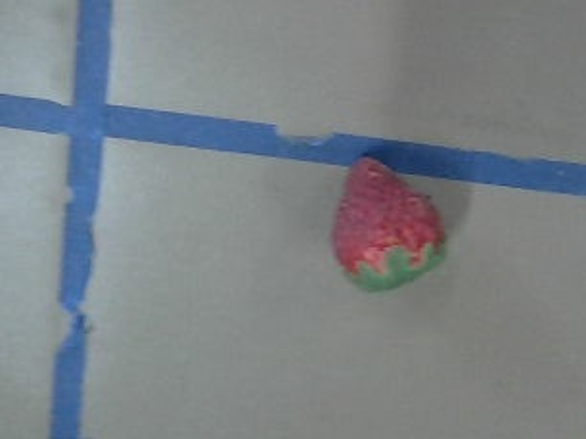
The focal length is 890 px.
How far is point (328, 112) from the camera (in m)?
0.253
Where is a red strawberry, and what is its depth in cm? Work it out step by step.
Position in the image: (387, 225)
Endpoints: (342, 203), (428, 267)
Span in pixels = √((428 − 342)² + (267 − 203)²) = 107 px
Actual span ≈ 2.9 cm
Depth = focal length × actual span ÷ span in pixels = 890 × 2.9 ÷ 107 = 24.1 cm
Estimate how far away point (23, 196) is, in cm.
26.2
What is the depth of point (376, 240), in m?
0.234
